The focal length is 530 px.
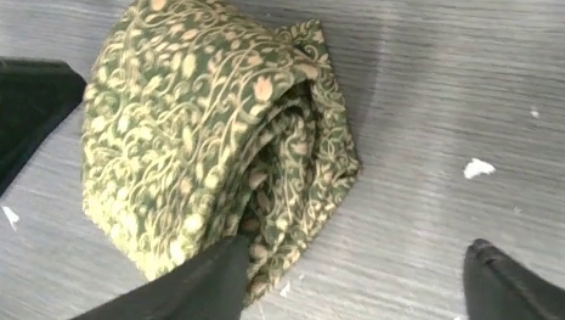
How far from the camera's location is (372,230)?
8.03 inches

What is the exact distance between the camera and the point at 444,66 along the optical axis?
0.172m

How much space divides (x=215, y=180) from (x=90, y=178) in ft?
0.218

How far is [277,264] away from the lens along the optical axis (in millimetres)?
202

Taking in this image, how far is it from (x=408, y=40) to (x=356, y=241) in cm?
8.1

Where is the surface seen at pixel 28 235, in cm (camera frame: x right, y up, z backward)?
(-14.8, -4.5, -33.3)

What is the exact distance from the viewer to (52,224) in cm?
31.7

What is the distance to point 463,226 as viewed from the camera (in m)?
0.182

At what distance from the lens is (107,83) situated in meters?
0.179

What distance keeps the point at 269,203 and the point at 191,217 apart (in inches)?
1.46

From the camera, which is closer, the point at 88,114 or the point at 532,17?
the point at 532,17

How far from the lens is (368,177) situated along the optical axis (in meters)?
0.198

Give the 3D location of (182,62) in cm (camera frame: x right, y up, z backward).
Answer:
(-2.8, 2.8, -15.9)

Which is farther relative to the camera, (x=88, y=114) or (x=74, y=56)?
(x=74, y=56)

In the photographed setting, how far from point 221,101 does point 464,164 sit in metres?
0.086

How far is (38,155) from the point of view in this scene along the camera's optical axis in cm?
30.6

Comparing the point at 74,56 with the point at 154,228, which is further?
the point at 74,56
